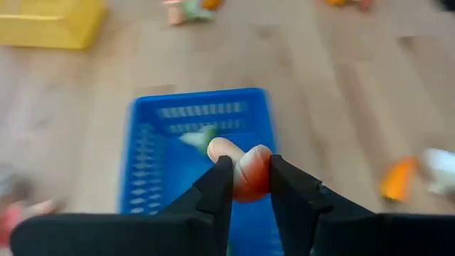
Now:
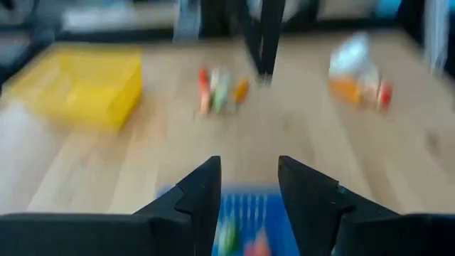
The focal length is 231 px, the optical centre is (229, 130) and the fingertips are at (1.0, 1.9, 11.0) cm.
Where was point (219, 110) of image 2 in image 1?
[191, 19]
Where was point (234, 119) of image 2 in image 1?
[209, 28]
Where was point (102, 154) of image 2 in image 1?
[72, 73]
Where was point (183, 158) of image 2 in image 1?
[157, 71]
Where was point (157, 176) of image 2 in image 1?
[132, 95]
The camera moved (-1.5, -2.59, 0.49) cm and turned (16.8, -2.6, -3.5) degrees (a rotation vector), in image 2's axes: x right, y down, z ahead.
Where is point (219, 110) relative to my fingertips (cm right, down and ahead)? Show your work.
Same point in image 1: (191, 19)
Lens distortion: small
Without the rotation = (191, 19) rotated by (-16.8, 2.6, 3.5) degrees = (209, 93)
Disparity in y = 93 - 110 = -17 px
Pixels from centre = 93 - 130 = -37 px
Depth = (focal length * move down - pixels from centre * move ahead) / disparity = (231 * (-2.59) - (-37) * 0.49) / (-17) = (-598.29 - (-18.13)) / (-17) = -580.16 / (-17) = 34.1 cm
Right of the camera = (x - centre x) * depth / focal length = (219 - 229) * 34.1 / 231 = -1.5 cm
Down from the camera = (y - centre y) * depth / focal length = (110 - 130) * 34.1 / 231 = -3.0 cm
From the fingertips = (right, down, depth) - fingertips = (-1.5, -3.0, 34.1) - (1.0, 1.9, 11.0) = (-2.5, -4.9, 23.1) cm
Is that point where the fingertips would close? no
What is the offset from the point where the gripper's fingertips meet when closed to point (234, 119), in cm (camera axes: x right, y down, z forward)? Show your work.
Same point in image 1: (209, 28)
Lens distortion: small
Without the rotation = (209, 28) rotated by (-16.8, 2.6, 3.5) degrees = (225, 101)
Disparity in y = 101 - 119 = -18 px
Pixels from centre = 101 - 130 = -29 px
Depth = (focal length * move down - pixels from centre * move ahead) / disparity = (231 * (-2.59) - (-29) * 0.49) / (-18) = (-598.29 - (-14.21)) / (-18) = -584.08 / (-18) = 32.4 cm
Right of the camera = (x - centre x) * depth / focal length = (234 - 229) * 32.4 / 231 = 0.7 cm
Down from the camera = (y - centre y) * depth / focal length = (119 - 130) * 32.4 / 231 = -1.5 cm
From the fingertips = (right, down, depth) - fingertips = (0.7, -1.5, 32.4) - (1.0, 1.9, 11.0) = (-0.3, -3.4, 21.4) cm
Is that point where the fingertips would close? no
